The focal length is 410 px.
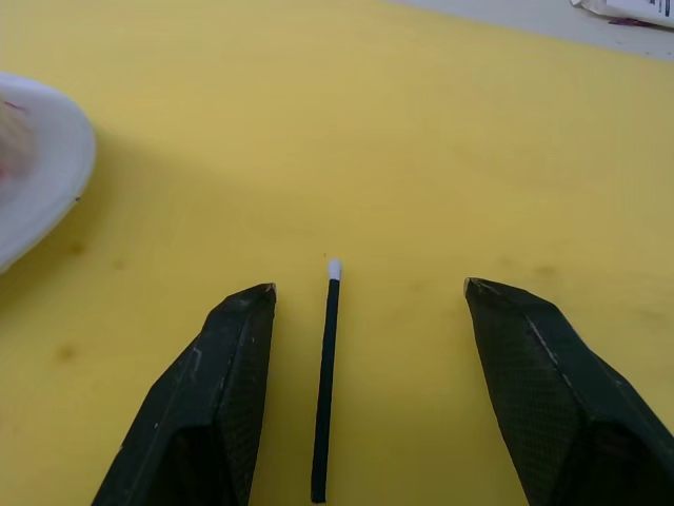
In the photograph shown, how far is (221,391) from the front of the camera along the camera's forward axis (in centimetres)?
6.2

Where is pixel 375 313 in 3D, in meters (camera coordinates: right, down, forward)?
(0.010, 0.016, 0.106)

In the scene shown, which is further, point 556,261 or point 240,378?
point 556,261

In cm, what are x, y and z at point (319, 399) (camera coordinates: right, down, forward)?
(-0.3, 3.2, 9.0)

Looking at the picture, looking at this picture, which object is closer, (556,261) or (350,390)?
(350,390)

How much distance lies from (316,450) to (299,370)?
1.8 centimetres

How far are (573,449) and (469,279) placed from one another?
56mm

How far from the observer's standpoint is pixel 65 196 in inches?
4.19

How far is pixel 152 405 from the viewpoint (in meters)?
0.06

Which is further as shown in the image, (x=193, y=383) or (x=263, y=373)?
(x=263, y=373)

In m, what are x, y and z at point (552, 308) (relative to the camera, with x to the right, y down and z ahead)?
(0.042, 0.011, 0.078)

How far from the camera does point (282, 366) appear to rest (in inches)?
3.72

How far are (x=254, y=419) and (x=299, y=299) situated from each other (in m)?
0.04

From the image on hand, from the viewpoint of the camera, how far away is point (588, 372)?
0.209ft

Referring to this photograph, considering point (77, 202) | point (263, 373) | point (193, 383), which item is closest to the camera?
point (193, 383)

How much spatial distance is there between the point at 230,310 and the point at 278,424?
0.03m

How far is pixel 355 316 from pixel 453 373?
2.7cm

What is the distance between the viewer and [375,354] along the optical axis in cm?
9.8

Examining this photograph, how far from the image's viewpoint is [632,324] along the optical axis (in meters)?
0.11

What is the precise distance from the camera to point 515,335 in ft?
0.25

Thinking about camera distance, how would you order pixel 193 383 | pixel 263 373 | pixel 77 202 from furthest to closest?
pixel 77 202 → pixel 263 373 → pixel 193 383

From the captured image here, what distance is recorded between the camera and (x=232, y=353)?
6.9 cm
